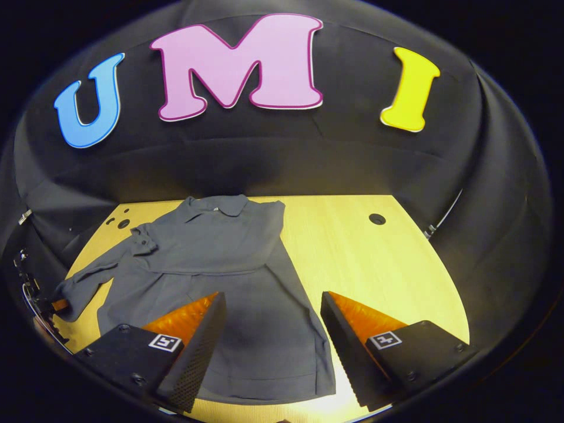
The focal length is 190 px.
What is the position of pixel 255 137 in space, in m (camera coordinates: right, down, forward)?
(-0.062, -0.205, 0.424)

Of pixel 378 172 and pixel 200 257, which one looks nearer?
pixel 200 257

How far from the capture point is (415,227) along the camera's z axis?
50.4 cm

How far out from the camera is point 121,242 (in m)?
0.436

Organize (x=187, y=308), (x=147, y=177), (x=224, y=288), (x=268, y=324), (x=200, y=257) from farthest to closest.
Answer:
(x=147, y=177)
(x=200, y=257)
(x=224, y=288)
(x=268, y=324)
(x=187, y=308)

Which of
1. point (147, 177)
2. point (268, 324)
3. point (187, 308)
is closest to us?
point (187, 308)

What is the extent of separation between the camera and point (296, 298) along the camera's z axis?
0.332 m

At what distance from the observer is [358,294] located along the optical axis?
1.117ft

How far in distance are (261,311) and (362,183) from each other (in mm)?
531

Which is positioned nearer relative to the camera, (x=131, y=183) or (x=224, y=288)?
(x=224, y=288)

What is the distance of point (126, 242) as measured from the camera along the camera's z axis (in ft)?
1.436

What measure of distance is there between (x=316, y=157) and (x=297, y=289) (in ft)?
1.253

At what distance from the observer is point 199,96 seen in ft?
0.989

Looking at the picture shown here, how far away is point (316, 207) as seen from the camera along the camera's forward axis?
1.994ft

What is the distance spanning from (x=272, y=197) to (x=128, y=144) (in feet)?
1.674

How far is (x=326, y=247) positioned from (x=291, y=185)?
24.9cm

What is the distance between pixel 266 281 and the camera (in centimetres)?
37.0

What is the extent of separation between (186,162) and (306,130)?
0.339 m

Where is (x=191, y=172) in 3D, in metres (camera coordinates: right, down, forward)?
(-0.269, -0.135, 0.504)

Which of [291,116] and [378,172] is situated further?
[378,172]

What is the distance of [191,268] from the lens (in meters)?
0.377

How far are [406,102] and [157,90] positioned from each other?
23.68 inches

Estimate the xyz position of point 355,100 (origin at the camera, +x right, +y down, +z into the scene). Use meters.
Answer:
(0.174, -0.292, 0.340)
